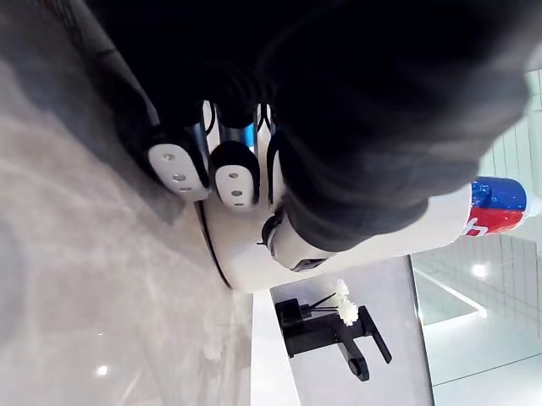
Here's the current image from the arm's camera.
The range from the camera to the spot at (327, 240) is 80 mm.
The range from the camera to the spot at (122, 223) is 84 mm.
The range from the camera to the spot at (67, 52) is 73 mm.
The range from the camera to the spot at (121, 264) is 80 mm.
